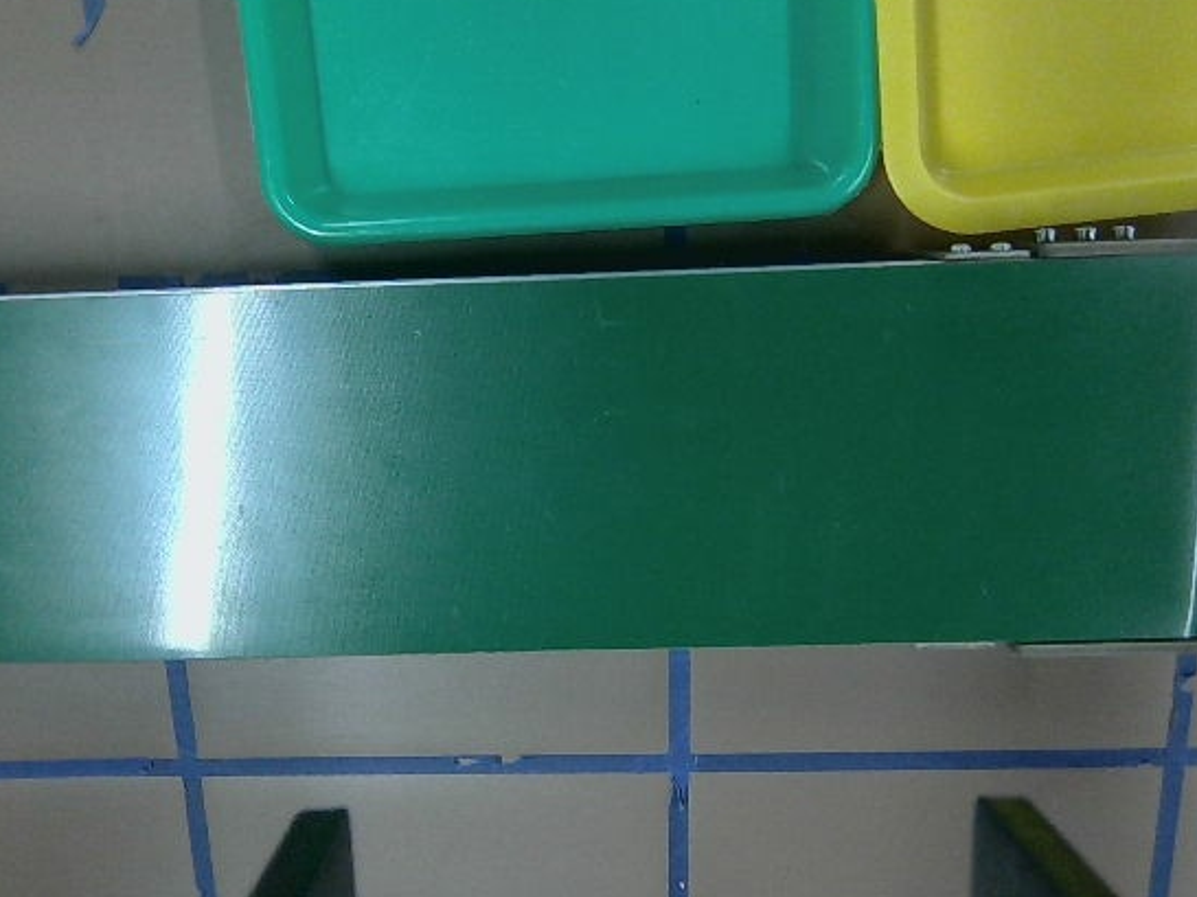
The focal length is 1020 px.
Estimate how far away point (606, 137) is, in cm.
43.1
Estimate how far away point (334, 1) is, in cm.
42.2
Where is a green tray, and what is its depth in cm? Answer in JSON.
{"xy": [457, 84], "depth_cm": 42.8}
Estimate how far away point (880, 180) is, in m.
0.431
